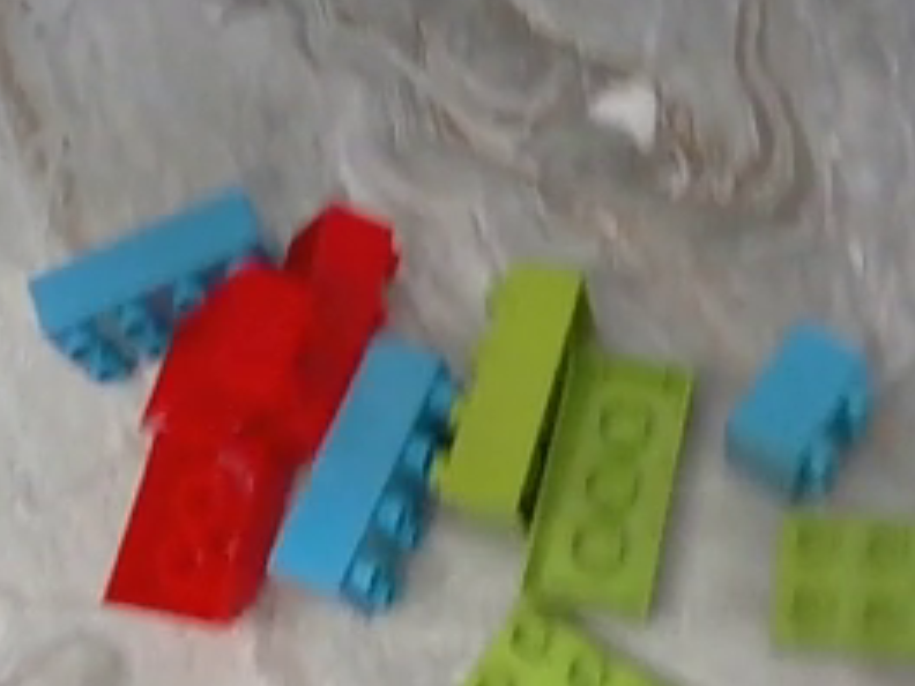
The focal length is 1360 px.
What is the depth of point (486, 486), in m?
0.318
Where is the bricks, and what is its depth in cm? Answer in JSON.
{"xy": [382, 469], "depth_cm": 32.5}
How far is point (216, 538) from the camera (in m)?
0.341
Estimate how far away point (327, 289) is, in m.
0.345
